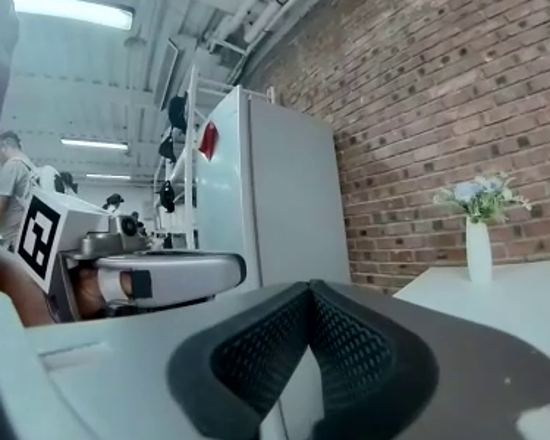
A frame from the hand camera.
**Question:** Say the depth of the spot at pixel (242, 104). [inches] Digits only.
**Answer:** 29.2

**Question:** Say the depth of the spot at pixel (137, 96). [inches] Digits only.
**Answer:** 105.3

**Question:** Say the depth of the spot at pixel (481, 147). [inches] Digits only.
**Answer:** 21.4

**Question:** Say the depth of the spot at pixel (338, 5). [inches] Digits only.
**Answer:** 37.6

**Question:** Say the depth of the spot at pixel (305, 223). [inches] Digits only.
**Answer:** 35.1

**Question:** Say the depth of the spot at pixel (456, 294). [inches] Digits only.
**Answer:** 19.1

